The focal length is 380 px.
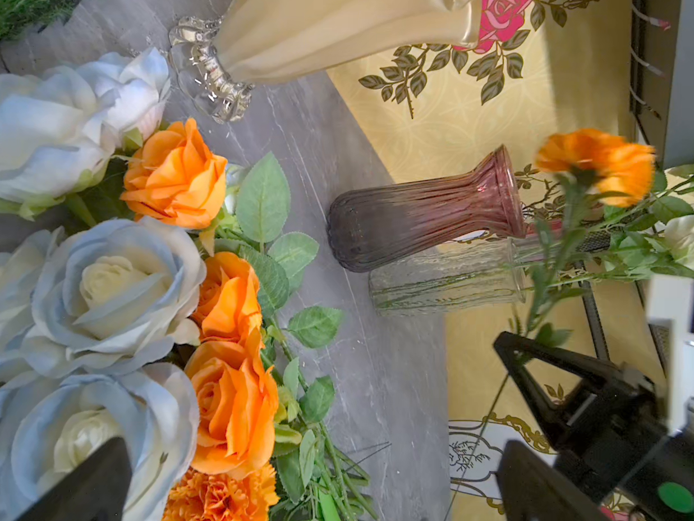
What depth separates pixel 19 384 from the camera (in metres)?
0.139

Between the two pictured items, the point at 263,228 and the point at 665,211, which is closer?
the point at 263,228

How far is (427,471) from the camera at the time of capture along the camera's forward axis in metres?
0.647

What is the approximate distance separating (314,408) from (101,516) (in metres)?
0.250

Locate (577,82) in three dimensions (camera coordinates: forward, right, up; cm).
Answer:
(61.0, 35.0, 25.7)

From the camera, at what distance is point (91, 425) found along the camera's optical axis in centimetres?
13.9

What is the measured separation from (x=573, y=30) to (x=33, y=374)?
0.687 metres

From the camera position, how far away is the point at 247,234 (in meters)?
0.272

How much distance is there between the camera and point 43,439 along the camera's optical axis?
137 millimetres

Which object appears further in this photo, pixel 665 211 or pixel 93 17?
pixel 665 211

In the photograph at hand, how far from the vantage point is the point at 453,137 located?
0.713 metres

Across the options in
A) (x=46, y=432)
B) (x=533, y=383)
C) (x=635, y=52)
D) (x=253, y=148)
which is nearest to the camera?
(x=46, y=432)

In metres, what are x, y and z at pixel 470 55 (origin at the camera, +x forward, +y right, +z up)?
(0.583, 0.183, 0.291)

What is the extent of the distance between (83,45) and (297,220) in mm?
249

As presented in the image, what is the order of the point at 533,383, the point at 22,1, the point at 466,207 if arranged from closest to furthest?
the point at 22,1, the point at 533,383, the point at 466,207

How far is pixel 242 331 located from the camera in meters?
0.234

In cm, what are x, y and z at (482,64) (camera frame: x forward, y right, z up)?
(59.1, 20.4, 28.2)

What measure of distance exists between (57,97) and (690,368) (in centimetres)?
37.5

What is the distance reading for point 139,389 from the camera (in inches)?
5.77

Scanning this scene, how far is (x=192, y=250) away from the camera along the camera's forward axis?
0.171 metres

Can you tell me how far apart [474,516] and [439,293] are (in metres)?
0.477

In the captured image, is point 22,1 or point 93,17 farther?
point 93,17

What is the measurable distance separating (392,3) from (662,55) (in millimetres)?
376
